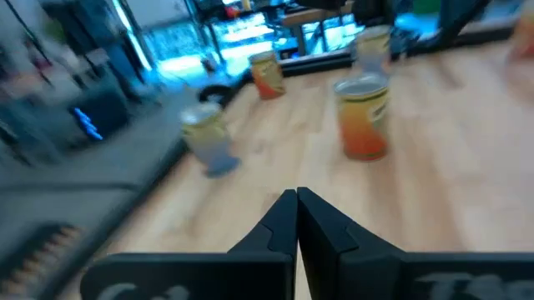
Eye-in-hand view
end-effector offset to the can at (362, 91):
0.098 metres to the right; 0.015 metres up; 0.228 metres forward.
